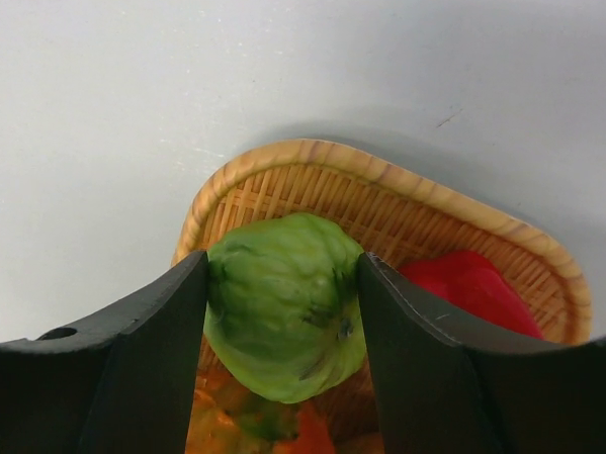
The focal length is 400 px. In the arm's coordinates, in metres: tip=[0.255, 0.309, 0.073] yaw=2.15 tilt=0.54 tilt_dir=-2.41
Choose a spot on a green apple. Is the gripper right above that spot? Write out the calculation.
Green apple: at (282, 307)
Going straight down, the gripper lands at: (278, 252)
Gap right in the image: about 0.003 m
Gap up in the image: about -0.009 m
Image right, in the arm's axes = (cos(yaw), sin(yaw)) = (cos(2.15), sin(2.15)) = (-0.547, 0.837)
Image up, in the arm's axes = (-sin(yaw), cos(yaw)) = (-0.837, -0.547)
Move = gap right * image right + gap up * image up = 0.003 * (-0.547, 0.837) + (-0.009) * (-0.837, -0.547) = (0.006, 0.007) m
Goal = tip + move = (0.255, 0.309) + (0.006, 0.007) = (0.261, 0.316) m
Length of the move = sqrt(0.006^2 + 0.007^2) = 0.009 m
Lined up (within 0.02 m)? 0.009 < 0.02, so yes
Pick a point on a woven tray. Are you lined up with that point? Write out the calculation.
Woven tray: at (363, 166)
Going straight down, the gripper lands at: (278, 252)
Gap right in the image: about 0.032 m
Gap up in the image: about 0.027 m
Image right, in the arm's axes = (cos(yaw), sin(yaw)) = (cos(2.15), sin(2.15)) = (-0.547, 0.837)
Image up, in the arm's axes = (-sin(yaw), cos(yaw)) = (-0.837, -0.547)
Move = gap right * image right + gap up * image up = 0.032 * (-0.547, 0.837) + 0.027 * (-0.837, -0.547) = (-0.040, 0.012) m
Goal = tip + move = (0.255, 0.309) + (-0.040, 0.012) = (0.215, 0.321) m
Length of the move = sqrt((-0.040)^2 + 0.012^2) = 0.042 m
Lined up (within 0.02 m)? 0.042 >= 0.02, so no
